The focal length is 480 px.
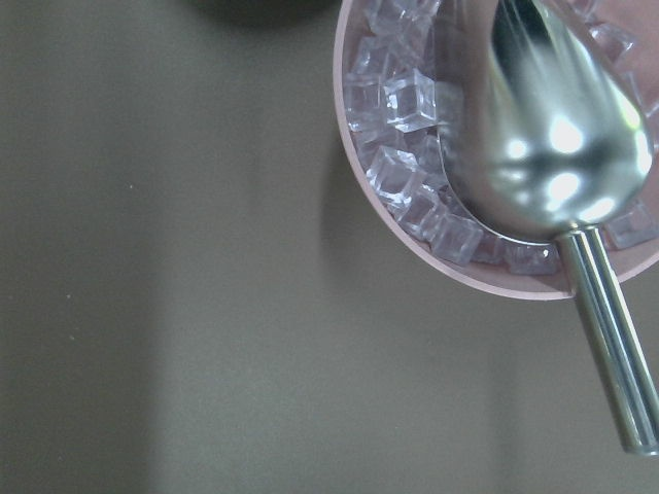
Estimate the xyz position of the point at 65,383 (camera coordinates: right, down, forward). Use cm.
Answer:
(-16.1, 8.4, 28.8)

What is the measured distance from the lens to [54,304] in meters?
0.28

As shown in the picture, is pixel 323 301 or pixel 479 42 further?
pixel 323 301

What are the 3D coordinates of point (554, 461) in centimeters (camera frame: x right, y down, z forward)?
(15.8, 15.3, 33.5)

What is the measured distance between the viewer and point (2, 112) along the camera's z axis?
0.27 m

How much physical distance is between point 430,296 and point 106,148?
222 millimetres

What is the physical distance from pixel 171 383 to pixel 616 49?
0.32m

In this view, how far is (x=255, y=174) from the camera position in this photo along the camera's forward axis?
29.5 centimetres

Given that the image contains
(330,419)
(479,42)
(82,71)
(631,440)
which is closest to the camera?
(631,440)

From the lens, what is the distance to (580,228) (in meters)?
0.21

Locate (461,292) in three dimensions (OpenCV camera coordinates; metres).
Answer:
(0.088, 0.032, 0.318)

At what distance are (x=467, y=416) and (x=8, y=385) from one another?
0.29 m

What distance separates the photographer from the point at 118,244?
0.29m

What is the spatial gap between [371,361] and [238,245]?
115 millimetres

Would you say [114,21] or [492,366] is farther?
[492,366]

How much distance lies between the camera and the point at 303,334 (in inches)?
12.02

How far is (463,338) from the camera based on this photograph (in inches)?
12.61

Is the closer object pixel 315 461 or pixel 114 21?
pixel 114 21

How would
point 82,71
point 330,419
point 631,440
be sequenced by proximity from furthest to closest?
1. point 330,419
2. point 82,71
3. point 631,440

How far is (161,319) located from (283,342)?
3.02 inches

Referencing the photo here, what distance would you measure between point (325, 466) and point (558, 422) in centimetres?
16.6

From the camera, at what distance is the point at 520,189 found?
217 millimetres

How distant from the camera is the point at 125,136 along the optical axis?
11.17 inches
